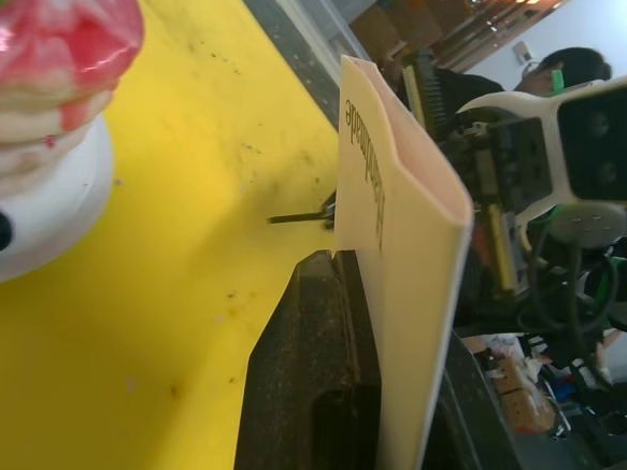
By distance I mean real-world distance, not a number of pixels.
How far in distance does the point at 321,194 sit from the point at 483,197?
165 millimetres

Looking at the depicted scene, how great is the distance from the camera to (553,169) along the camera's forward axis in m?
0.173

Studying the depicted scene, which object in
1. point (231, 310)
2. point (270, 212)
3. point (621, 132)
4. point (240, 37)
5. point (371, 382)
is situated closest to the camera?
point (371, 382)

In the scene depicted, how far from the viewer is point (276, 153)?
0.303 metres

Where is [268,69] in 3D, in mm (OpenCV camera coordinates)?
(-40, -145, 370)

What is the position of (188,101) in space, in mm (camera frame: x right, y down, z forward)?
(-73, -78, 248)

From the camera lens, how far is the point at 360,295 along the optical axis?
7.0 centimetres

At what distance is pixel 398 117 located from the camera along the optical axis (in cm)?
6.7

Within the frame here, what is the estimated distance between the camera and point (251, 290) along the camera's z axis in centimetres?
21.2

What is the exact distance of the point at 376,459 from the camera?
6.2cm

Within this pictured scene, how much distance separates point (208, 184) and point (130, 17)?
0.369ft

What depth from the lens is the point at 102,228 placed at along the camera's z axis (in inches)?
6.33

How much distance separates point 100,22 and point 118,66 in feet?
0.037

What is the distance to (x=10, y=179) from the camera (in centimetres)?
11.8

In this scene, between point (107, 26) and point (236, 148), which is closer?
point (107, 26)

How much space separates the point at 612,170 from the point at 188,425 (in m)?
0.177

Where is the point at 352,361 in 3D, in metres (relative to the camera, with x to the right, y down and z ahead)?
(0.005, 0.018, 0.060)

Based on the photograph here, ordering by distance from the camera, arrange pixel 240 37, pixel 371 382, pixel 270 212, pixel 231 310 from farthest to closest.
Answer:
pixel 240 37 → pixel 270 212 → pixel 231 310 → pixel 371 382

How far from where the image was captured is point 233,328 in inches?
7.49

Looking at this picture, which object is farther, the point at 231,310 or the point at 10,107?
the point at 231,310

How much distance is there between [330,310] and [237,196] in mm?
184

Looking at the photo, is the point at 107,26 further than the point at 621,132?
No
